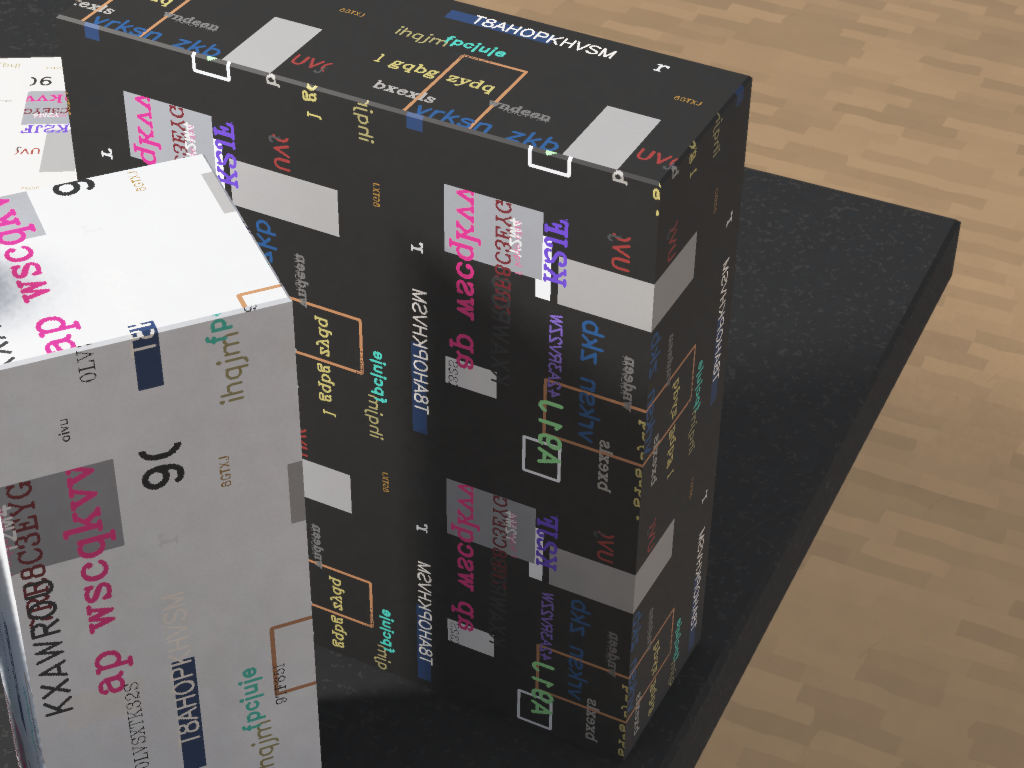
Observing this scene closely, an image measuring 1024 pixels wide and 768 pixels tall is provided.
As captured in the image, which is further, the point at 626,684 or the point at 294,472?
the point at 626,684

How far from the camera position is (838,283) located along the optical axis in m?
0.82

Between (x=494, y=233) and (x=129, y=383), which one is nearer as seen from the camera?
(x=129, y=383)

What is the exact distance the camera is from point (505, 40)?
0.56 metres

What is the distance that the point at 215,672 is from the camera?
1.747 feet

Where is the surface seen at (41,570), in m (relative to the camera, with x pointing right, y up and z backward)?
(-0.108, -0.043, -0.491)

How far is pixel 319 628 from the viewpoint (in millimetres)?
657

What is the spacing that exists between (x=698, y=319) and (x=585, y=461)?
0.05m

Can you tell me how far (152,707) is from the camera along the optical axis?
531 millimetres

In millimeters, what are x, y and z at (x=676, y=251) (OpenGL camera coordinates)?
(41, 33, -529)

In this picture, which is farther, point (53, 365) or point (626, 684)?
point (626, 684)

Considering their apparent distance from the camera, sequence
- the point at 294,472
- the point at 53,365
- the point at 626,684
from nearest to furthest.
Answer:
1. the point at 53,365
2. the point at 294,472
3. the point at 626,684

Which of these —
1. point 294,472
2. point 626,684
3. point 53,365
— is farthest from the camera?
point 626,684

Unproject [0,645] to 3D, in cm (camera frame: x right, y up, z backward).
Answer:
(-13.6, -6.9, -56.9)

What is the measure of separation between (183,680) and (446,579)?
4.27 inches

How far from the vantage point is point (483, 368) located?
563 mm

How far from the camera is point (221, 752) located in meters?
0.55

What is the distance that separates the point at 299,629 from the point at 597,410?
3.71 inches

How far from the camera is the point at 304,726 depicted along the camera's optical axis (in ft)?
1.83

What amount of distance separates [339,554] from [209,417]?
155 millimetres

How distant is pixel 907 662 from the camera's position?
1545 millimetres

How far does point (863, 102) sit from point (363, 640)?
160.9 cm

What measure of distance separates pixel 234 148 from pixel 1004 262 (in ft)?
4.86
